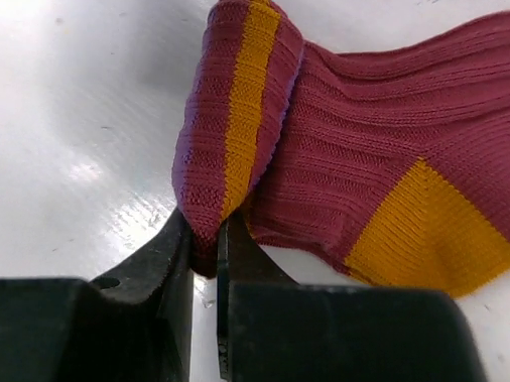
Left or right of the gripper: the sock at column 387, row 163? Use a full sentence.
Compared with the jaws, the sock at column 387, row 163 is off to the right.

